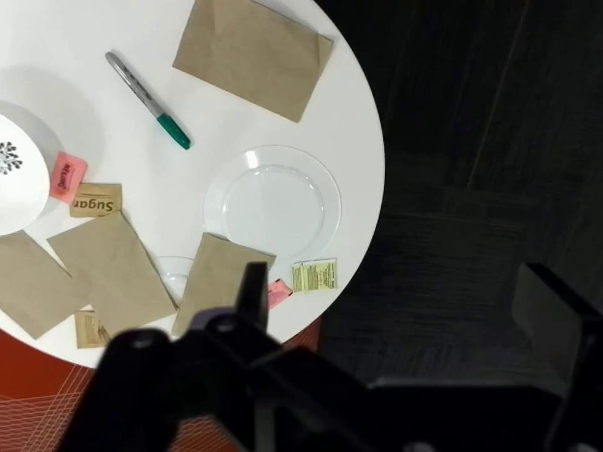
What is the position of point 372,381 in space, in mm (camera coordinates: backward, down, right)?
(-1841, 623, 285)

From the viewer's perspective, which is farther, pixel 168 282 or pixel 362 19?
pixel 362 19

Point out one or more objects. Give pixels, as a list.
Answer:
- clear plate (275,207)

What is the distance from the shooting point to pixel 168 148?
0.58 meters

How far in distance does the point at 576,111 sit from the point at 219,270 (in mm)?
1360

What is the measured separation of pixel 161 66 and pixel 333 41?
0.20 metres

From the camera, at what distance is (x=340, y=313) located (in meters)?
1.70

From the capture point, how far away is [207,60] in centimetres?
53.9

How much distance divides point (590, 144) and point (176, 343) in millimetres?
1747

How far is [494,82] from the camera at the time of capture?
1398 millimetres

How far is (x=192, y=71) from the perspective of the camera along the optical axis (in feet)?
1.78

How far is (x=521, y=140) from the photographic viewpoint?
1.49m

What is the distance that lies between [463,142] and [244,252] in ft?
3.47

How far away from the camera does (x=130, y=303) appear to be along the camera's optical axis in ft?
2.14

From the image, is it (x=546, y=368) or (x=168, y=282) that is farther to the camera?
(x=546, y=368)

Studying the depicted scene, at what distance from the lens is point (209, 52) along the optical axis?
0.54 meters

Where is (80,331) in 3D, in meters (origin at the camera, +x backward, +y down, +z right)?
(-0.665, 0.153, -0.318)

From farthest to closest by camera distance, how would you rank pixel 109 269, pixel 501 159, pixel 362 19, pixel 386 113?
pixel 501 159, pixel 386 113, pixel 362 19, pixel 109 269
